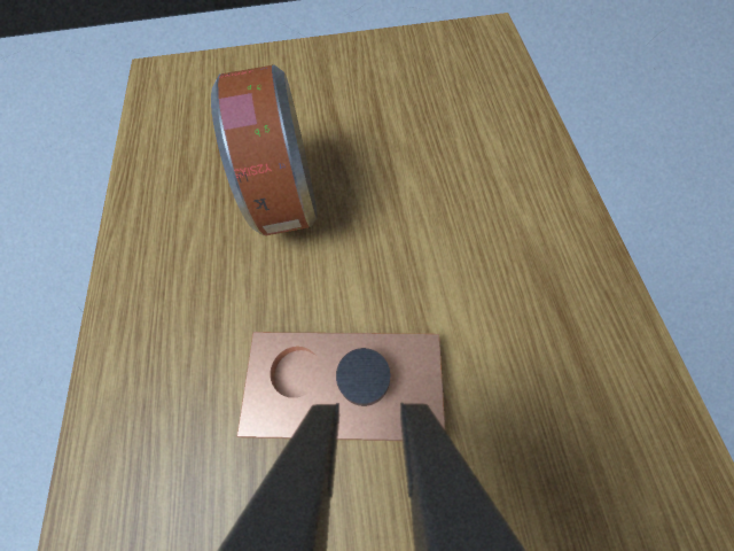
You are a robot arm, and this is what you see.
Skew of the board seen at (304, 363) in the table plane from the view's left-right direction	1 degree
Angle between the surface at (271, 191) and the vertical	25 degrees
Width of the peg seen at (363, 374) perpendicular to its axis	2.5 cm
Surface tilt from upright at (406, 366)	90 degrees
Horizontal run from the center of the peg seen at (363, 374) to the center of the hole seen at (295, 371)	3.5 cm
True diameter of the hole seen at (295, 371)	2.5 cm
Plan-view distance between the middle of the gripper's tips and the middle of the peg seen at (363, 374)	2.1 cm
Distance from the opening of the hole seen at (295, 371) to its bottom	0.9 cm
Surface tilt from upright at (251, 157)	45 degrees
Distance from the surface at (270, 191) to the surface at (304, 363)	8.9 cm
